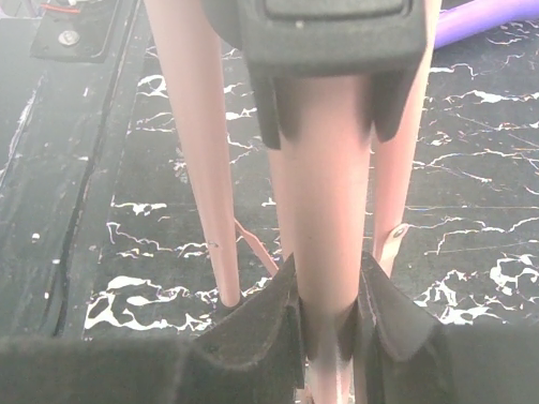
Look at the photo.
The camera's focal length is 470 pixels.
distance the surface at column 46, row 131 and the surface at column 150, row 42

13.5 cm.

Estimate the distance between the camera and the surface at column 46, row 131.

44.6 cm.

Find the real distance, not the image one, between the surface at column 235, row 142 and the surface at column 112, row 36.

19.0 cm.

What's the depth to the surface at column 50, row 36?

49.6 cm.

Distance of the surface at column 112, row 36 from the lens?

50.2 cm.

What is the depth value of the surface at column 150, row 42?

49.4 cm.

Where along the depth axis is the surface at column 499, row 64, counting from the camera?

46.0 cm.

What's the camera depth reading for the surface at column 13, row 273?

38.2 cm.

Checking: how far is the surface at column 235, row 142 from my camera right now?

42.8 cm.

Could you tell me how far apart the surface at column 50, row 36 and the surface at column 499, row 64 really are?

46.1 cm.

